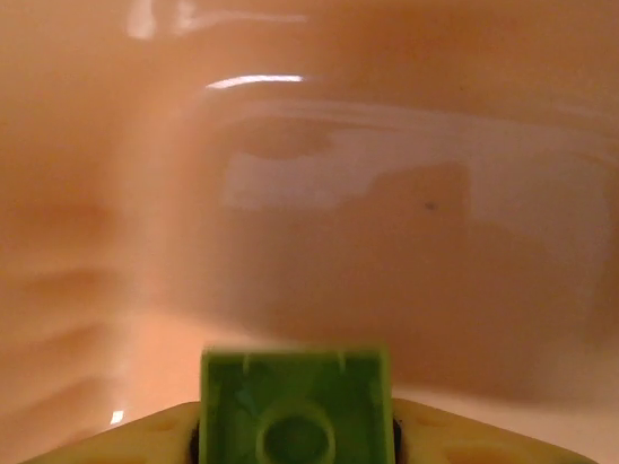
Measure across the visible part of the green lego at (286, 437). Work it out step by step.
True size ≈ 3.2 cm
Edge pixels: (200, 437), (392, 437)
Size in pixels = 392 − 200 = 192 px
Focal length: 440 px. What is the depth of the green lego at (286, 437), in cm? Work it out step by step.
Distance from the camera = focal length × true size ÷ size in pixels = 440 × 3.2 ÷ 192 = 7.3 cm
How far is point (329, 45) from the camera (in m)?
0.088
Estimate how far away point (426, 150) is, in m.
0.095
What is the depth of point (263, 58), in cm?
9.3
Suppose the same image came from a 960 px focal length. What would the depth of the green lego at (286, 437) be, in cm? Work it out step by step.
Distance from the camera = focal length × true size ÷ size in pixels = 960 × 3.2 ÷ 192 = 16.0 cm
